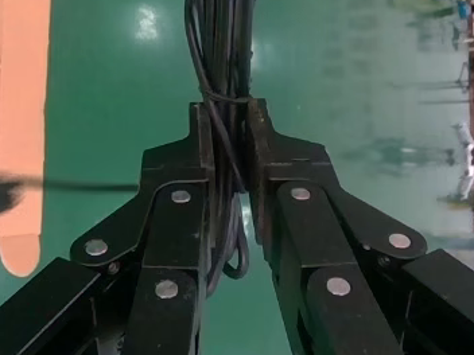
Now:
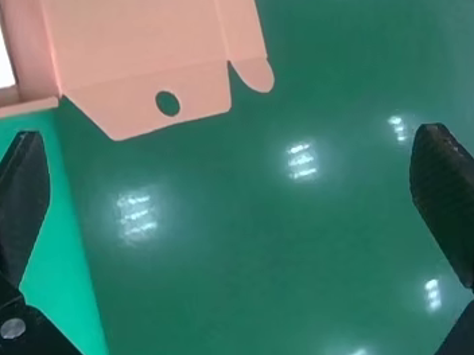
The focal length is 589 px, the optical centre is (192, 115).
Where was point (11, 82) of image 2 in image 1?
out of view
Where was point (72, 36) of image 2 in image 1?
out of view
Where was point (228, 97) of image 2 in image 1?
out of view
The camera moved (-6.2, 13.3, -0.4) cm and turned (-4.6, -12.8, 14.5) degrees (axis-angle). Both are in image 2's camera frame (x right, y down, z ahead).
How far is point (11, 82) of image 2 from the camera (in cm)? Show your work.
Match in image 1: out of view, so can't triangulate
Estimated depth: about 45.6 cm
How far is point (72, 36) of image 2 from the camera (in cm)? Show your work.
Match in image 1: out of view, so can't triangulate
Estimated depth: about 43.4 cm
